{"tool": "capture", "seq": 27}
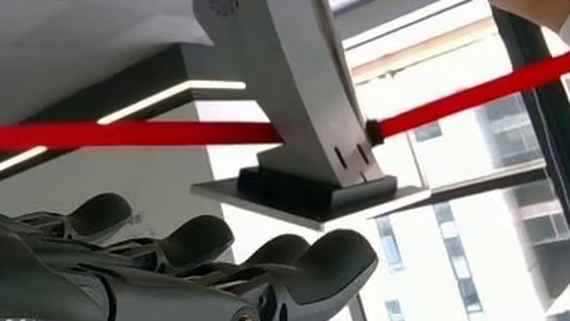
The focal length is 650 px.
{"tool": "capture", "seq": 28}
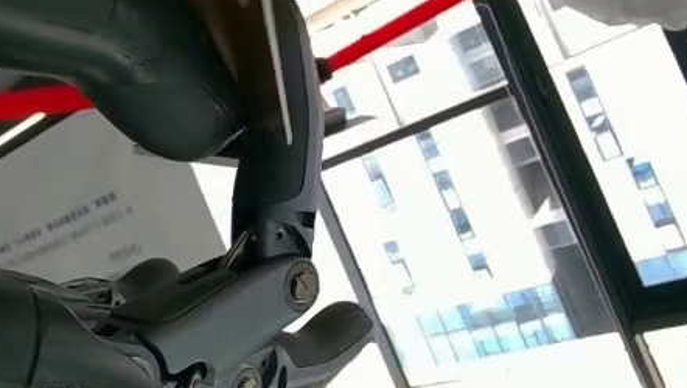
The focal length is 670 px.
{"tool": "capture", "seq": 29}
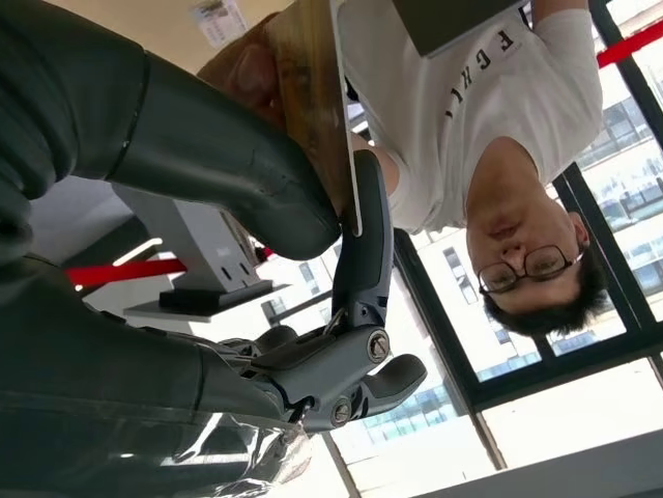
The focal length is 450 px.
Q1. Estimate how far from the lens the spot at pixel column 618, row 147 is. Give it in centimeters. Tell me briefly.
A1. I'd say 329 cm.

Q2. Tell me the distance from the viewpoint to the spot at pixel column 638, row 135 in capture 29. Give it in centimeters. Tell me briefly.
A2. The camera is 325 cm from the spot at pixel column 638, row 135 in capture 29.

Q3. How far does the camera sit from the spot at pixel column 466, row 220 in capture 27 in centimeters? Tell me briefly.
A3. It's roughly 399 cm from the lens.

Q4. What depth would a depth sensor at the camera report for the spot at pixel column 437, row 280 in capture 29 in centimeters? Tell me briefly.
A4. Its depth is about 379 cm.

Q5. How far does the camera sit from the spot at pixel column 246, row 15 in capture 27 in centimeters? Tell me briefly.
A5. Estimated at 139 cm.

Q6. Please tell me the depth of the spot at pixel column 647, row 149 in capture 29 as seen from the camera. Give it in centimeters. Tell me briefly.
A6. Around 323 cm.

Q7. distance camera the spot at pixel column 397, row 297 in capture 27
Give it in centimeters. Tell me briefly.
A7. Maybe 424 cm.

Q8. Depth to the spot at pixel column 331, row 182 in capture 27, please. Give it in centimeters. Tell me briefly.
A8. Looks like 131 cm.

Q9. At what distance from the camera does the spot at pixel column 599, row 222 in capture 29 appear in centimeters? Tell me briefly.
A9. About 332 cm.

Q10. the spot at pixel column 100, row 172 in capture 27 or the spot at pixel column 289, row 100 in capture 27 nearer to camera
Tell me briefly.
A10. The nearer one is the spot at pixel column 289, row 100 in capture 27.

